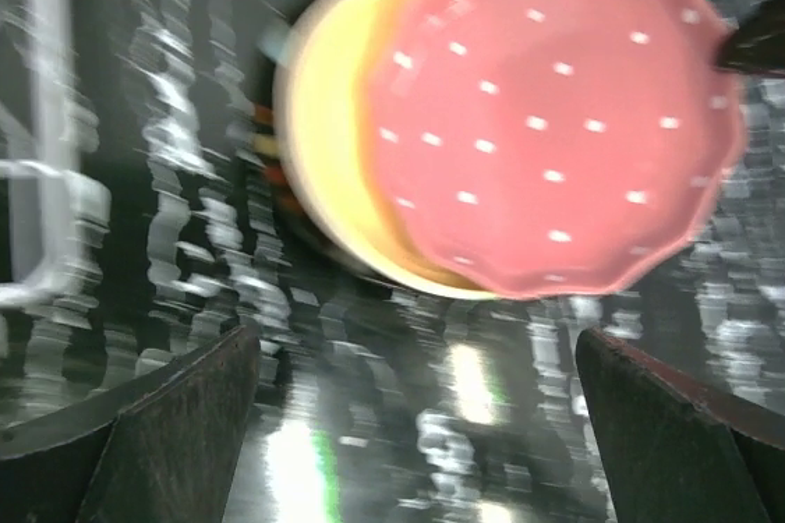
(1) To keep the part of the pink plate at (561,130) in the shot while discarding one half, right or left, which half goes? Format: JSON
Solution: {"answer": "left"}
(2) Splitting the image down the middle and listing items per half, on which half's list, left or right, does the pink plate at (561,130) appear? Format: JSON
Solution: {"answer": "right"}
